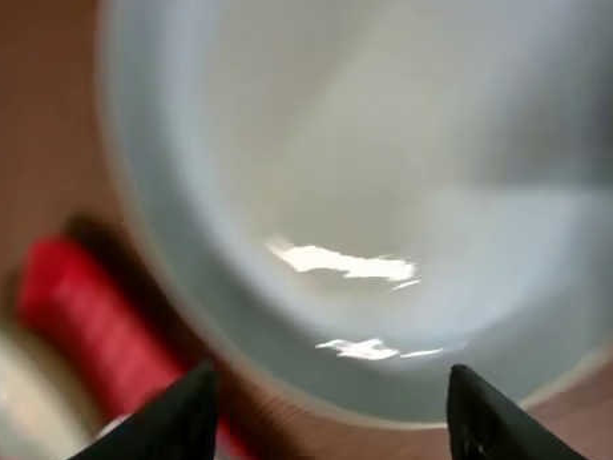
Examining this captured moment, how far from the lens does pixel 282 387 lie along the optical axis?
0.205 meters

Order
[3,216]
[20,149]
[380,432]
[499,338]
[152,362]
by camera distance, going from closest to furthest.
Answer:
[499,338] → [380,432] → [152,362] → [20,149] → [3,216]

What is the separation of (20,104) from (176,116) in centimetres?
14.4

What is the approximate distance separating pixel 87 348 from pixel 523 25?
30.0 centimetres

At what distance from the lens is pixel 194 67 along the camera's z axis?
0.174m

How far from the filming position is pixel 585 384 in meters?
0.123

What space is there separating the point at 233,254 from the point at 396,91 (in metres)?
0.103

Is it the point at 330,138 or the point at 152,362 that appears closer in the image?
the point at 330,138

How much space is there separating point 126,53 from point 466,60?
0.496 ft

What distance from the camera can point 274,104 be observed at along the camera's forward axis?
0.159m

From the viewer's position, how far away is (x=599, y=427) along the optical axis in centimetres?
12.5

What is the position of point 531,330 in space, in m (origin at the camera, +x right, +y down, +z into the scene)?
(0.069, 0.031, 0.128)

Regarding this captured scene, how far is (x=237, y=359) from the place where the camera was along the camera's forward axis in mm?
217

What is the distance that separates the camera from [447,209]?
0.132 metres

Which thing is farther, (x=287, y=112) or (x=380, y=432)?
(x=380, y=432)

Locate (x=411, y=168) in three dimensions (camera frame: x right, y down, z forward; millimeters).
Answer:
(33, -20, 135)

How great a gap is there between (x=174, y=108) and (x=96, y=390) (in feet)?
0.690

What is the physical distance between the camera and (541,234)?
0.118 meters

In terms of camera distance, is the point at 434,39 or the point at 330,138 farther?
the point at 330,138

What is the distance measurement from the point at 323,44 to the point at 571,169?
0.084 meters

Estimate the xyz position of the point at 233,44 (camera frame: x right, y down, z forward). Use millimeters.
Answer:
(-27, -69, 161)

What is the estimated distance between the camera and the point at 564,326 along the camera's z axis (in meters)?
0.122

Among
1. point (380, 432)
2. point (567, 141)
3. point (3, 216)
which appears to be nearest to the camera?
point (567, 141)
